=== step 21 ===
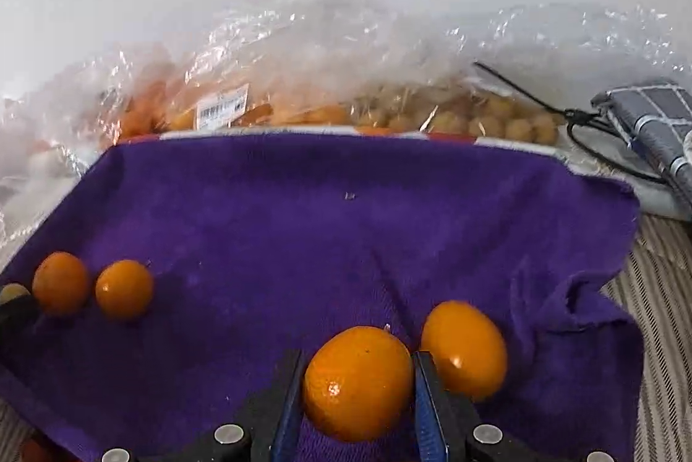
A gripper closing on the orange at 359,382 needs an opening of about 0.03m.
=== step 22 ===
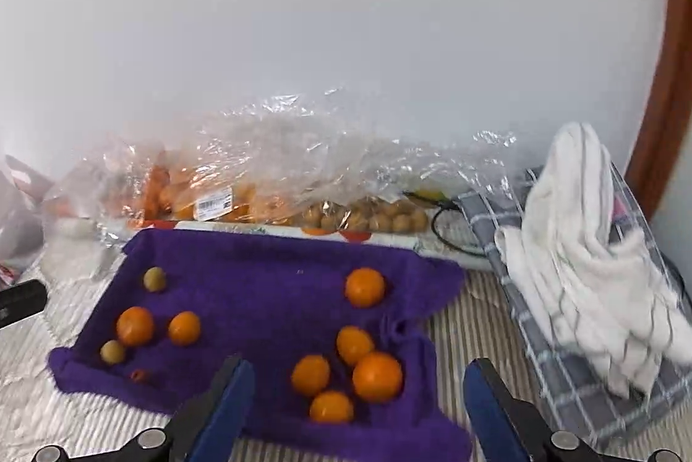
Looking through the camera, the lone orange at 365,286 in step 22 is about 0.38m away.
